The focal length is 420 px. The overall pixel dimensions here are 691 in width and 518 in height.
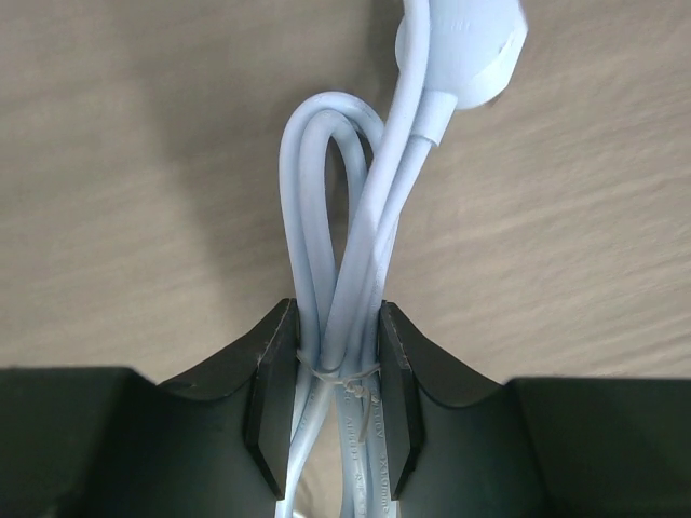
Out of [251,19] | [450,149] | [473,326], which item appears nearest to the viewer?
[251,19]

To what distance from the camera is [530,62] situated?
0.155 m

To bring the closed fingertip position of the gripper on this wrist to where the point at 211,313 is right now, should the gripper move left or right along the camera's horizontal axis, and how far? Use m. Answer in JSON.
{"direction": "left", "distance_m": 0.053}

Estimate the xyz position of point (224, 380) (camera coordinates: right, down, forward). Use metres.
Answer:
(-0.022, 0.022, 0.077)

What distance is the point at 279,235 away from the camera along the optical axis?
0.166 m

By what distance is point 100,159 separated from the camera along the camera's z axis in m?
0.149

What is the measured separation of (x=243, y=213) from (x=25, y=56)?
0.085 metres

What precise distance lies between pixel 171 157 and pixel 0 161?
0.058 m

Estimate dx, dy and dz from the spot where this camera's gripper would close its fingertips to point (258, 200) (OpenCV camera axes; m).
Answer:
(-0.031, -0.040, 0.011)

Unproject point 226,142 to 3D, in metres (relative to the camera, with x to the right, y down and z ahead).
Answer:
(-0.044, -0.042, 0.152)

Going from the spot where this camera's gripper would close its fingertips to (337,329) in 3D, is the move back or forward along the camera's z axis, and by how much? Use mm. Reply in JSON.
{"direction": "back", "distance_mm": 25}

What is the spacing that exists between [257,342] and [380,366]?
0.100 ft

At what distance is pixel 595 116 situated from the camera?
0.164 m

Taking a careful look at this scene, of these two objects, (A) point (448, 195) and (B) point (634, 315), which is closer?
(A) point (448, 195)

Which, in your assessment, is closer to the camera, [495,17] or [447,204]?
[495,17]

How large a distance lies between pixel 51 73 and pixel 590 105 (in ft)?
0.636

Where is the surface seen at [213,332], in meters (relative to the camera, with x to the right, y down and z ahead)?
(-0.056, 0.031, 0.176)

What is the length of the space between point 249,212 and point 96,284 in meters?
0.067

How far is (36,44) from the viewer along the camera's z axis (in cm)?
13.6

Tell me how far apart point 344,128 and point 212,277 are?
0.263ft

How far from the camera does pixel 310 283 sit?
0.133 metres

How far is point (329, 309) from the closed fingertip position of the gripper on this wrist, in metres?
0.018

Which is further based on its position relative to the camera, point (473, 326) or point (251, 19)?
point (473, 326)

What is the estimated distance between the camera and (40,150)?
0.480 ft

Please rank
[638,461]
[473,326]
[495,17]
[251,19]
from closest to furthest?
[638,461] < [495,17] < [251,19] < [473,326]

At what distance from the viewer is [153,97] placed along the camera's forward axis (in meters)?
0.145

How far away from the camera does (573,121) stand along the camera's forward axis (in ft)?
0.536
